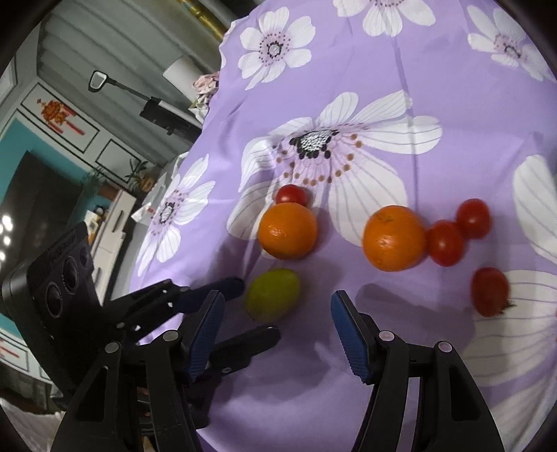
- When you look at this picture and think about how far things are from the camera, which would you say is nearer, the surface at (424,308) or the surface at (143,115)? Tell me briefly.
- Going with the surface at (424,308).
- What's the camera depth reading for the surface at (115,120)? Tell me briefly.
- I'd say 56.0 in.
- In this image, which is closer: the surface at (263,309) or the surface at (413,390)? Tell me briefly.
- Closer: the surface at (413,390)
